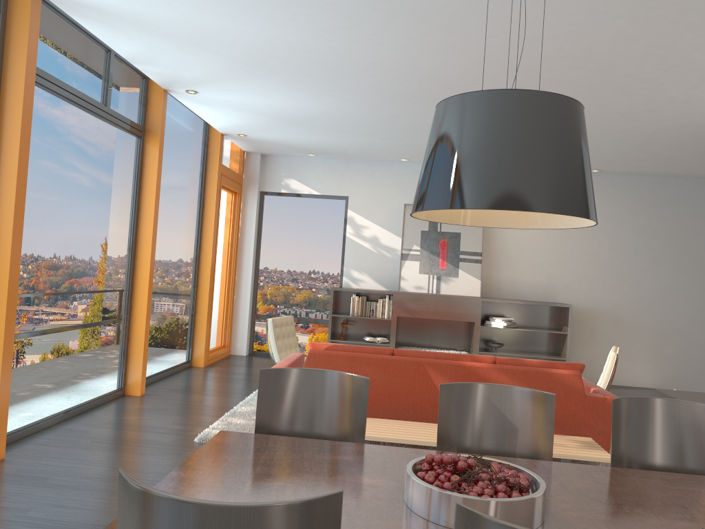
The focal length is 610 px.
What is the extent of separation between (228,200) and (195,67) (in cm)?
374

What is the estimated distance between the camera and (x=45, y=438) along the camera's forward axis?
4589mm

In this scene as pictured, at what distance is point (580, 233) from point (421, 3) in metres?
6.19

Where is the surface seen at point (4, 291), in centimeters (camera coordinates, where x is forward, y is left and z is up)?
(401, 229, -21)

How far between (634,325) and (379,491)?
26.9 ft

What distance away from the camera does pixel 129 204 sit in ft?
20.0

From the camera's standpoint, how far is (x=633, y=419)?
2557 mm

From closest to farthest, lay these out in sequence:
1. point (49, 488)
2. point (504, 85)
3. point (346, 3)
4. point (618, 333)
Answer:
point (49, 488) → point (346, 3) → point (504, 85) → point (618, 333)

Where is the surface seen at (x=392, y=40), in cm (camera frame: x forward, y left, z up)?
(454, -29, 163)

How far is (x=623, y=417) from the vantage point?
2533 mm

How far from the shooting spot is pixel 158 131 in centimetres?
625

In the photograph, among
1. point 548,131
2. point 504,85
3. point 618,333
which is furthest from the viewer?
point 618,333

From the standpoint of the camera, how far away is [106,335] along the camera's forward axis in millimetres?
5806

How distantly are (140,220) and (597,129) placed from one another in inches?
196

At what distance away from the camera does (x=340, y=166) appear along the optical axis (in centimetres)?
951

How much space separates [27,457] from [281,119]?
14.8 feet

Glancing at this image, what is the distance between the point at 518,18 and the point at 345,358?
2.65 m

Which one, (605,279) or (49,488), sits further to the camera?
(605,279)

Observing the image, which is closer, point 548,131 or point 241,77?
point 548,131

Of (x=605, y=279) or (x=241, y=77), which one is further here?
(x=605, y=279)

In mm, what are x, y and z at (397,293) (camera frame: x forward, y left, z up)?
(8705, -643, -483)

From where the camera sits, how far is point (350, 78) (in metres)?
5.52

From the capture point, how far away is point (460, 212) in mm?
2167
